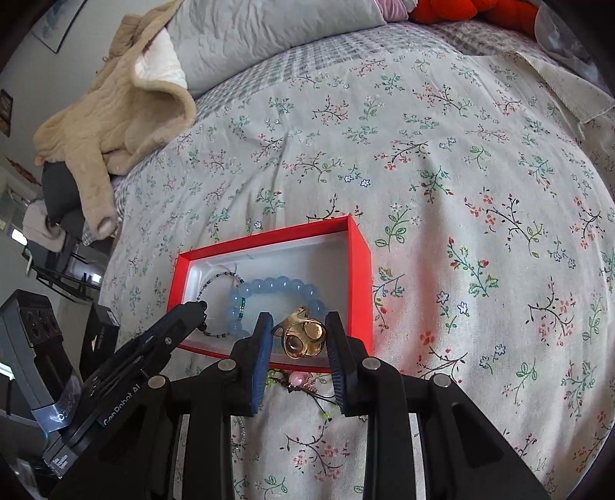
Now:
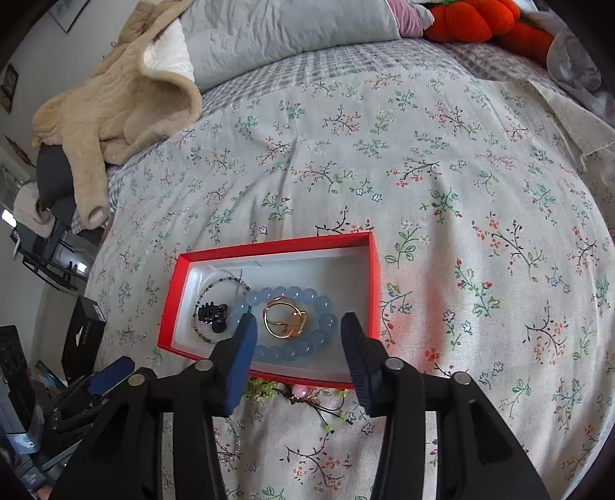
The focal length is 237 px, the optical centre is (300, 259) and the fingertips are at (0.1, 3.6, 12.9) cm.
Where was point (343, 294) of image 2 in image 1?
[327, 281]
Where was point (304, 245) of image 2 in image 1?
[290, 234]
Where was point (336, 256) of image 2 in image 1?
[319, 243]
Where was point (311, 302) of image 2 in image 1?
[298, 291]
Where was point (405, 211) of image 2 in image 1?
[394, 194]
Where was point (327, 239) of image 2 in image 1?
[310, 226]
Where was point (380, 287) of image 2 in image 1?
[371, 272]
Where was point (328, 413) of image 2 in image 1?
[325, 401]
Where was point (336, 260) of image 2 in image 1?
[320, 247]
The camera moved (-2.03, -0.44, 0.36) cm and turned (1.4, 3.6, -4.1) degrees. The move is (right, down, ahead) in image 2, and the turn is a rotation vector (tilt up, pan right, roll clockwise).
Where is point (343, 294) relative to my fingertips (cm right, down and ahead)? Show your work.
Match in image 1: (327, 281)
Lens distortion: small
Corrected for the turn = (327, 281) rotated by (-1.4, -3.6, 4.1) degrees = (310, 288)
Shift in x = 310 - 343 = -33 px
Pixels from centre = 310 - 300 = 10 px
Depth = (focal length * move right - pixels from centre * move ahead) / shift = (237 * (-2.03) - 10 * 0.36) / (-33) = (-481.11 - 3.6) / (-33) = -484.71 / (-33) = 14.7 cm
Right of the camera = (x - centre x) * depth / focal length = (343 - 300) * 14.7 / 237 = 2.7 cm
Down from the camera = (y - centre y) * depth / focal length = (294 - 259) * 14.7 / 237 = 2.2 cm
From the fingertips = (right, down, depth) - fingertips = (2.7, 2.2, 14.7) - (0.1, 3.6, 12.9) = (2.6, -1.4, 1.8) cm
Would closing now pinch that exact spot? no
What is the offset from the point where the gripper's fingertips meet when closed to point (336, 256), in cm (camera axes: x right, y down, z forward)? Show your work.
Match in image 1: (319, 243)
Lens distortion: small
Corrected for the turn = (319, 243) rotated by (-1.4, -3.6, 4.1) degrees = (305, 250)
Shift in x = 305 - 336 = -31 px
Pixels from centre = 305 - 300 = 5 px
Depth = (focal length * move right - pixels from centre * move ahead) / shift = (237 * (-2.03) - 5 * 0.36) / (-31) = (-481.11 - 1.8) / (-31) = -482.91 / (-31) = 15.6 cm
Right of the camera = (x - centre x) * depth / focal length = (336 - 300) * 15.6 / 237 = 2.4 cm
Down from the camera = (y - centre y) * depth / focal length = (256 - 259) * 15.6 / 237 = -0.2 cm
From the fingertips = (right, down, depth) - fingertips = (2.4, -0.2, 15.6) - (0.1, 3.6, 12.9) = (2.3, -3.8, 2.7) cm
Would closing now pinch that exact spot? no
